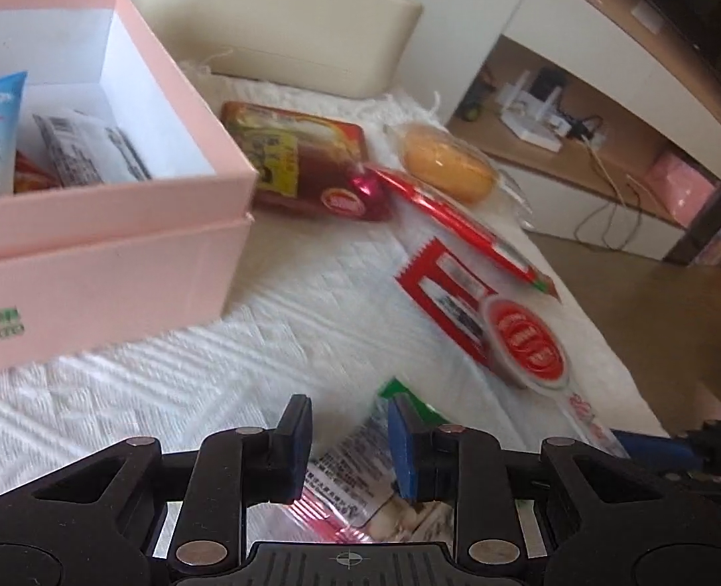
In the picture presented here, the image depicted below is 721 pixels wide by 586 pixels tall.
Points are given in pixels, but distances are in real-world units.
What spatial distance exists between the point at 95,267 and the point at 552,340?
206 mm

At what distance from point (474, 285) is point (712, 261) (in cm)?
335.3

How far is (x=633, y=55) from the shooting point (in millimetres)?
1165

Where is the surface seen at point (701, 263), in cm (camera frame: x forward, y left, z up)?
(259.9, -215.4, 17.9)

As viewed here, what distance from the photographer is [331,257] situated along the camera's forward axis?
0.238 m

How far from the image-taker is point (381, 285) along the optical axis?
23.9cm

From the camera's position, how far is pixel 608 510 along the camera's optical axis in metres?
0.066

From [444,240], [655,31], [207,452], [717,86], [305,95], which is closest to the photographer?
[207,452]

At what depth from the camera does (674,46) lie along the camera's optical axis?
52.31 inches

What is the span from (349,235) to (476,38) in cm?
94.5

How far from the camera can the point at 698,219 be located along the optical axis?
205.5 centimetres

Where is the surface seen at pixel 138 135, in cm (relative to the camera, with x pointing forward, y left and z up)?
(21.1, 10.5, 7.5)

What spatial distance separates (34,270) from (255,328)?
9.3cm

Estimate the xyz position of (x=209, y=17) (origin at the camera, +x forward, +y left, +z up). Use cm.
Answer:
(28.8, 10.0, 18.6)

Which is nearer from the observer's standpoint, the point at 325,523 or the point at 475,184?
the point at 325,523

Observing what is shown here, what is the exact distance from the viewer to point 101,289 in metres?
0.130

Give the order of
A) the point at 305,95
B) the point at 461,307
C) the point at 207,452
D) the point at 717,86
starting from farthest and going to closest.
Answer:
the point at 717,86 > the point at 305,95 > the point at 461,307 > the point at 207,452

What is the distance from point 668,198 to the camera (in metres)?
1.967

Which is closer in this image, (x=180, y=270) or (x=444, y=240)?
(x=180, y=270)

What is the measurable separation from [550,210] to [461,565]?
1668mm

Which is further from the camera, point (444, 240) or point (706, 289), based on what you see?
point (706, 289)

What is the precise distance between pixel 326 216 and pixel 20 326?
16.9 centimetres

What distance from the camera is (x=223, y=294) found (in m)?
0.172
